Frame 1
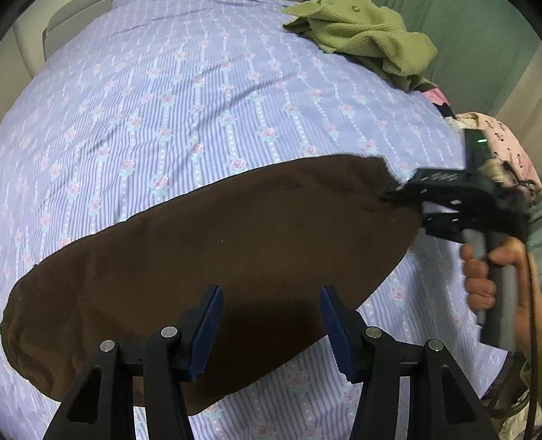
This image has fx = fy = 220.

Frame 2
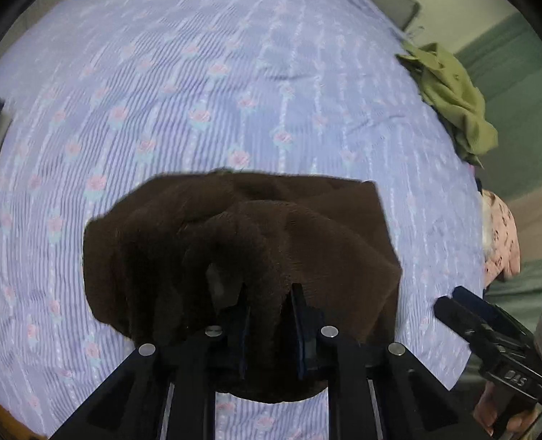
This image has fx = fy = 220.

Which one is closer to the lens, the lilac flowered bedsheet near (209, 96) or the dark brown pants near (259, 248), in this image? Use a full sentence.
Of the two, the lilac flowered bedsheet near (209, 96) and the dark brown pants near (259, 248), the one nearest the camera is the dark brown pants.

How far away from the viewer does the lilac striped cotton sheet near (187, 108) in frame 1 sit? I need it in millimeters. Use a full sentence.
The lilac striped cotton sheet near (187, 108) in frame 1 has a depth from the camera of 300 mm.

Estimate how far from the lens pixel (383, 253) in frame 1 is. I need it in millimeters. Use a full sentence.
The distance from the camera to pixel (383, 253) in frame 1 is 201 mm.

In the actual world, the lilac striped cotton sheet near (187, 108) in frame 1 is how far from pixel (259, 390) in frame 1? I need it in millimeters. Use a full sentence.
From the lilac striped cotton sheet near (187, 108) in frame 1 to pixel (259, 390) in frame 1 it is 386 mm.

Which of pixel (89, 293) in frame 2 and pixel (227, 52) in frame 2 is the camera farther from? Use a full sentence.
Of pixel (89, 293) in frame 2 and pixel (227, 52) in frame 2, the one with the larger depth is pixel (227, 52) in frame 2.

